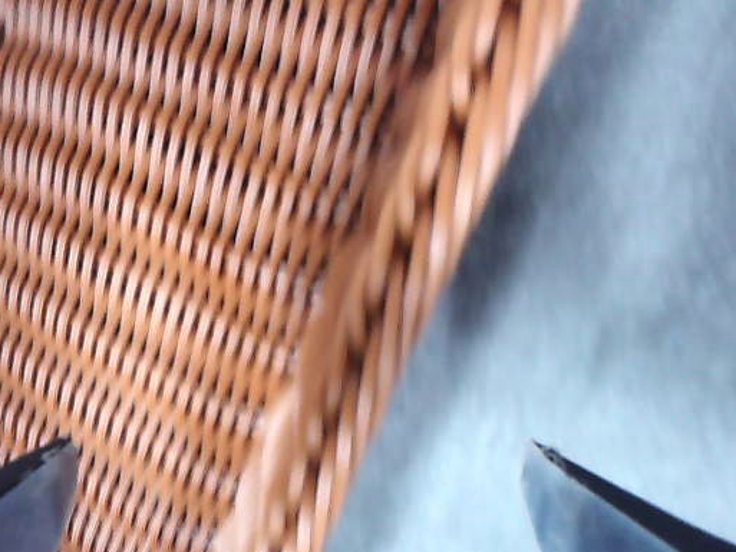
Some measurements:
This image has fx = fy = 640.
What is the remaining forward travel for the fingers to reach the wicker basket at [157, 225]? Approx. 3 inches.
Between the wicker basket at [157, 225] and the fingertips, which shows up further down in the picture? In the picture, the fingertips appear further down.
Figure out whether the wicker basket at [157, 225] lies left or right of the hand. Easy: left.
